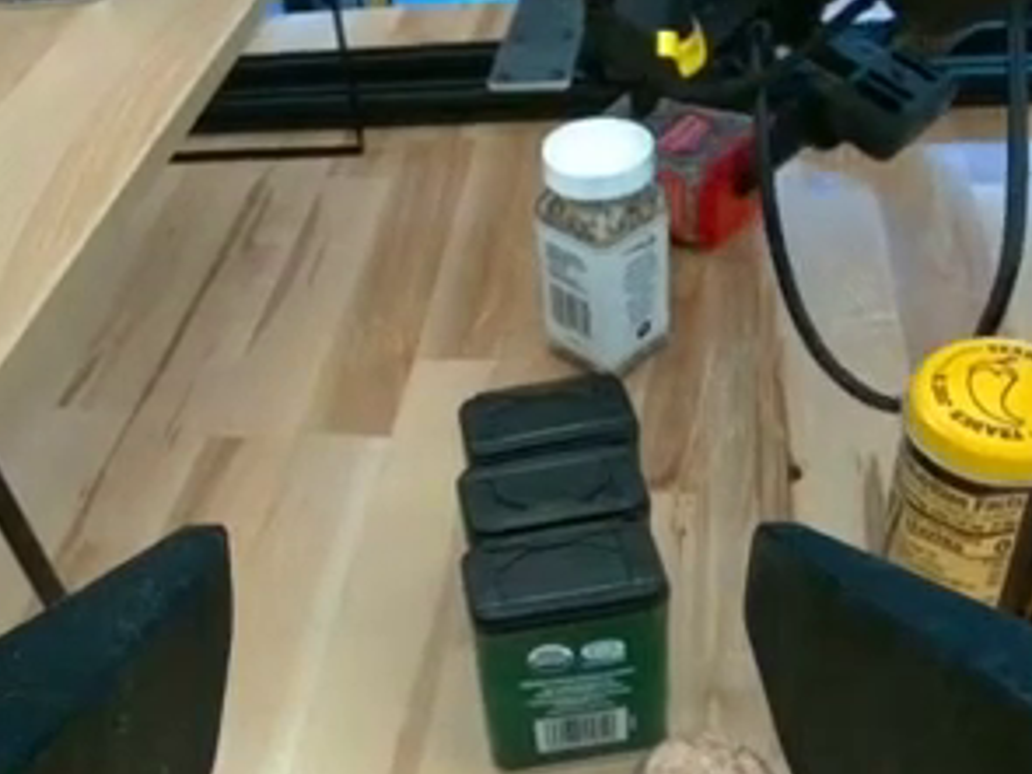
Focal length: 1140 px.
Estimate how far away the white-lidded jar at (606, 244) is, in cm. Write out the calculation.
Physical size ≈ 5.6 cm
Edges: (535, 252), (671, 238)
Size in the image = √((671 - 535)² + (252 - 238)²) = 137 px
Depth = focal length · physical size / size in the image = 1140 · 5.6 / 137 = 46.6 cm
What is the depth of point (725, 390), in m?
0.494
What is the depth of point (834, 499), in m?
0.439
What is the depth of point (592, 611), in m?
0.323
